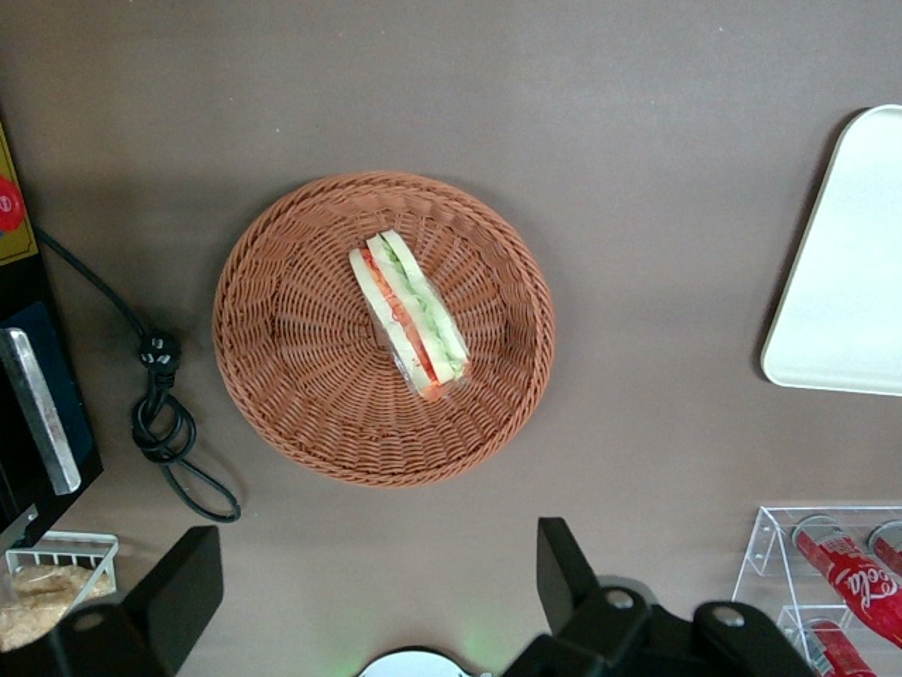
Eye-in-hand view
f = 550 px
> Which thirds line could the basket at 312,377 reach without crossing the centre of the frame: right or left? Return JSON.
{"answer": "left"}
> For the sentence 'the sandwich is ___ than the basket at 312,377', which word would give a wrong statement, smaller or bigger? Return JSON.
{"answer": "bigger"}
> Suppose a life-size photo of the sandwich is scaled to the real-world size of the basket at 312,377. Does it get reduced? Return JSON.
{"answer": "no"}
